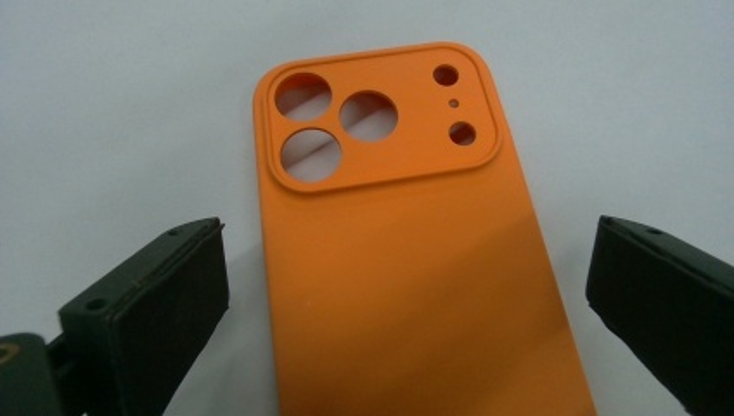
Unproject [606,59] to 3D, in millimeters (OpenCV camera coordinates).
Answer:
(85, -53, 133)

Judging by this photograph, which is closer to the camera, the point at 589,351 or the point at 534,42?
the point at 589,351

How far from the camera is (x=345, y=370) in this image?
3.61 inches

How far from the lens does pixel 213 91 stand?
0.127 m

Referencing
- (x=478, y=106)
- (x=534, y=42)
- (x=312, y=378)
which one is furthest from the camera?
(x=534, y=42)

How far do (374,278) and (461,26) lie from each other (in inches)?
3.86

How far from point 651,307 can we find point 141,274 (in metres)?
0.093

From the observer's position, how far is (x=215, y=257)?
0.083 m

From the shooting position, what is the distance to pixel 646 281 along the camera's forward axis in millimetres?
70

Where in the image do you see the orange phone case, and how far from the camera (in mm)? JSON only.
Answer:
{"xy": [416, 252], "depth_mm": 100}

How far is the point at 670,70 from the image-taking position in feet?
0.432

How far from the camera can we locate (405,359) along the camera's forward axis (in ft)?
0.303

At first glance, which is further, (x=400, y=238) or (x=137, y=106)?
(x=137, y=106)

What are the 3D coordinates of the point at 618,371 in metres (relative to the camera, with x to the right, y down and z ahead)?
(0.069, 0.045, 0.102)

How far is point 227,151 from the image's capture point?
12.1cm

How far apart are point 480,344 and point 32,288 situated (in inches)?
4.95

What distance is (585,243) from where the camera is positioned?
11.3cm

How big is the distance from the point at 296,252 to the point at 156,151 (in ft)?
0.200
